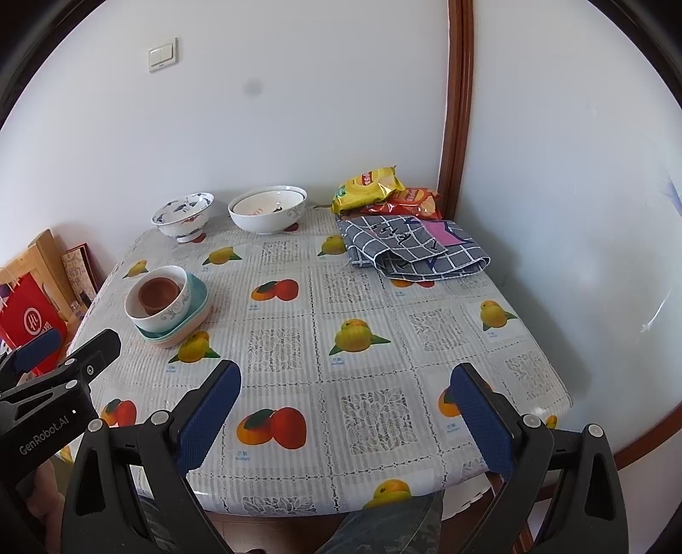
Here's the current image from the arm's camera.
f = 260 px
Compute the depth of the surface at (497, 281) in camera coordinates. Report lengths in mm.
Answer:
roughly 624 millimetres
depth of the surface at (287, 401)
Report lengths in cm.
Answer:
roughly 29.6 centimetres
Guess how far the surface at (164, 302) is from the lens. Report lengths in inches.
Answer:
roughly 13.4 inches
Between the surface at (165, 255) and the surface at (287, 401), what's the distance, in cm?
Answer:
roughly 50.2 centimetres
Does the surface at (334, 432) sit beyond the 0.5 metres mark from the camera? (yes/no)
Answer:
no
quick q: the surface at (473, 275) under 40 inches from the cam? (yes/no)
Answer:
yes
